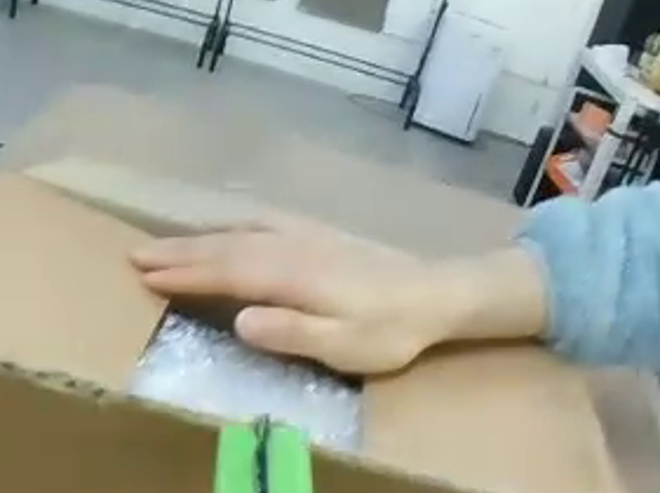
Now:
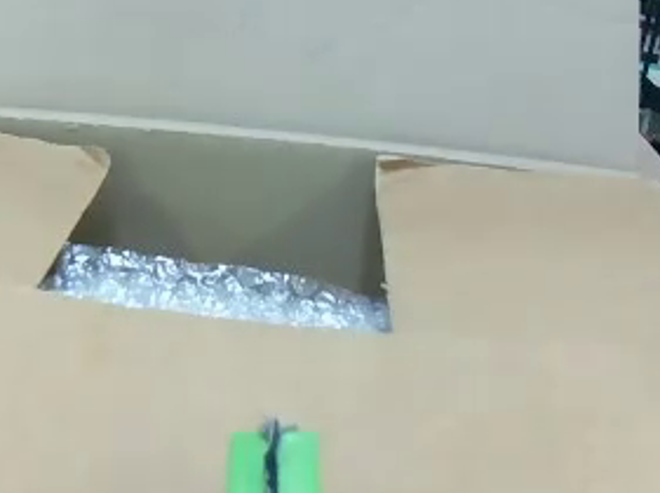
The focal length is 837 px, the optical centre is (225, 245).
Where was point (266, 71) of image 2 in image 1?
[312, 208]
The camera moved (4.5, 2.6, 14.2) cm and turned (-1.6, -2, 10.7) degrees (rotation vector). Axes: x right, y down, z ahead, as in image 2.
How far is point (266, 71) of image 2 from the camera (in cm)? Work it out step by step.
Match in image 1: (312, 208)
Lens distortion: small
Without the rotation = (312, 208) rotated by (1.6, 2, -10.7) degrees = (331, 166)
Shift in y = 166 - 71 = 95 px
Pixels from centre = 166 - 245 = -79 px
Depth = (focal length * move down - pixels from centre * move ahead) / shift = (837 * 2.6 - (-79) * 14.2) / 95 = (2176.2 - (-1121.8)) / 95 = 3298 / 95 = 34.7 cm
